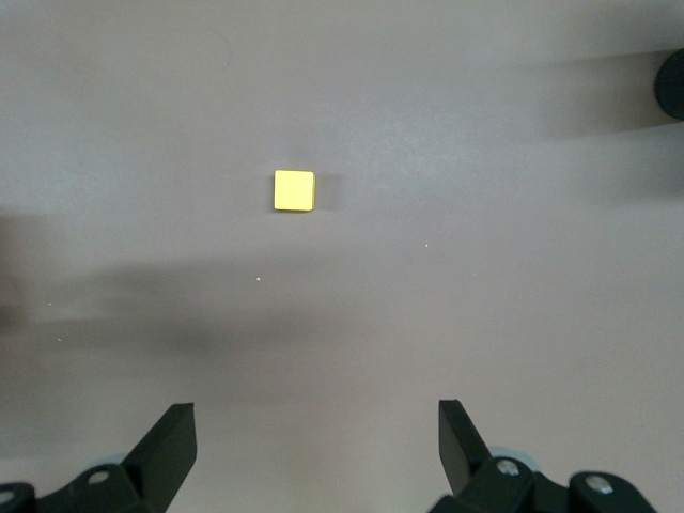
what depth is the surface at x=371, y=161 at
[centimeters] 57.7cm
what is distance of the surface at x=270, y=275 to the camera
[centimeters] 60.0cm
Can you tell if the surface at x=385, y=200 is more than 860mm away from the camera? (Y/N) N
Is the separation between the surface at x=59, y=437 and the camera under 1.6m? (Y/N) Y
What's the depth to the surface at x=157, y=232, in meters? 0.594m
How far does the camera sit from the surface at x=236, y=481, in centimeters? 64.6cm
